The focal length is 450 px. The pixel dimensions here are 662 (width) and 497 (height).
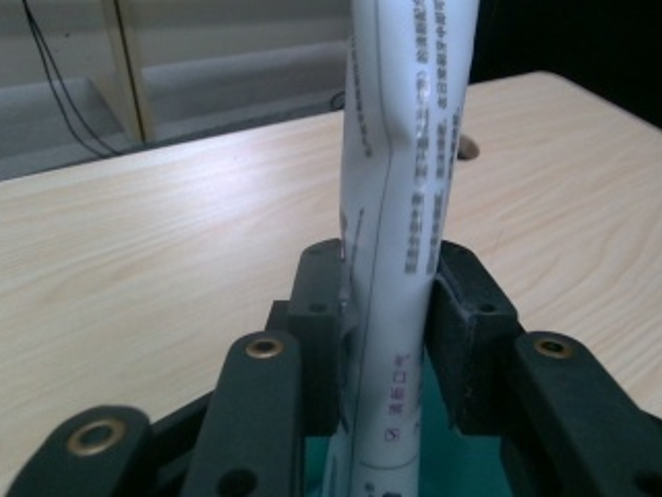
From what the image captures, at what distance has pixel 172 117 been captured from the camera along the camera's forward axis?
1.53m

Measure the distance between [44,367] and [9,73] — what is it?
3.918ft

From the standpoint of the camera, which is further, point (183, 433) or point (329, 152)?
point (329, 152)

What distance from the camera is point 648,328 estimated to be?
0.27 m

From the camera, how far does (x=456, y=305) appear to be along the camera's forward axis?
8.1 cm

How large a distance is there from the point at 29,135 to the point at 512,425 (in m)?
1.67

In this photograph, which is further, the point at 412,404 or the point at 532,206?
the point at 532,206

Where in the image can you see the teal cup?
(452, 456)

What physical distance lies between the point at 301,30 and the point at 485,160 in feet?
4.34

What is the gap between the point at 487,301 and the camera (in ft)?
0.26

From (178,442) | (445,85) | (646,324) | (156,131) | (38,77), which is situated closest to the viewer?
(178,442)

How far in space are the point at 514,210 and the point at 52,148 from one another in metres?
1.44

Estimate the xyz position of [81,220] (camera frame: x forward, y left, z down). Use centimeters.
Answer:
(28.0, 15.4, -1.7)

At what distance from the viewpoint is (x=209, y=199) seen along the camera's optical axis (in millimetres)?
307

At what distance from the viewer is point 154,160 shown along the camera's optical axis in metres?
0.33

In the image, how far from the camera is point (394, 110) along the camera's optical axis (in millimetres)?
86

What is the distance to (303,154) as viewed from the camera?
1.168 ft

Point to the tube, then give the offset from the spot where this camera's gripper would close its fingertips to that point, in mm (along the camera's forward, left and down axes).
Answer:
(400,208), offset (-27, -1, -15)

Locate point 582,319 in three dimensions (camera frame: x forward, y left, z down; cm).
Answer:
(26.9, -15.3, 4.4)
